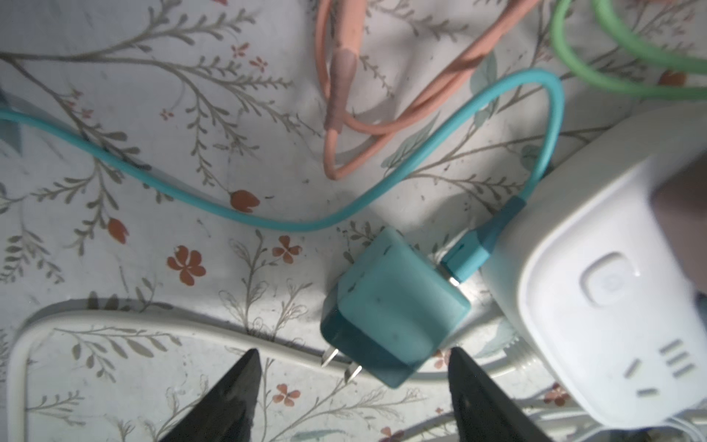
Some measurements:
Query: Please report the distance between the lens and point (x=372, y=203).
Result: 4.2 inches
Query: What's the camera depth reading for point (x=490, y=208)?
Result: 4.2 inches
Query: I need to know which of point (x=74, y=165) and point (x=470, y=108) is farther from the camera.
Result: point (x=74, y=165)
Query: Is the separation between point (x=621, y=276) and the camera under 7.6 inches?
Result: yes
Query: What distance separates point (x=379, y=375) from the camera?
Result: 3.8 inches
